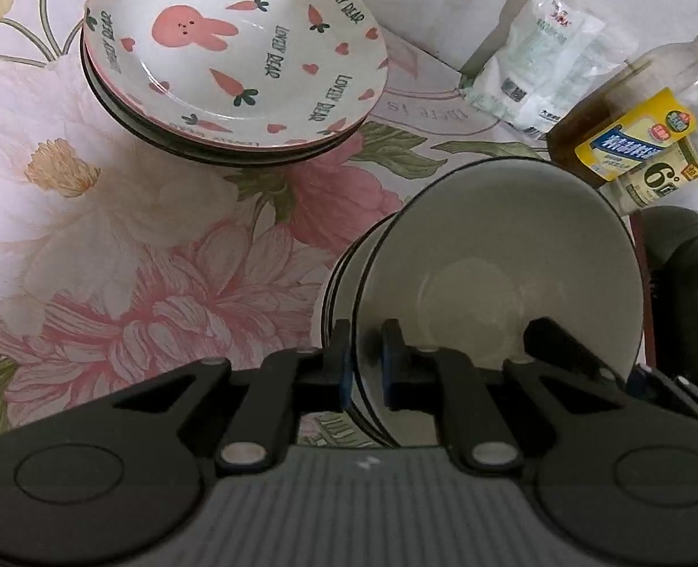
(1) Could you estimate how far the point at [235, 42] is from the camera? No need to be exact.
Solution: 0.24 meters
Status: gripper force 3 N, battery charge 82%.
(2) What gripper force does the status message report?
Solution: The reported gripper force is 3 N.
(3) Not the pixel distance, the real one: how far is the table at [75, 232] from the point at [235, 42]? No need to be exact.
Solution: 0.16 meters
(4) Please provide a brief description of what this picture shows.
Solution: A dark gripper holds the rim of a pale, dark-edged dish above a floral-patterned surface, with a stack of decorated plates, a plastic packet and bottles nearby.
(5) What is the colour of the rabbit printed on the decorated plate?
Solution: Pink
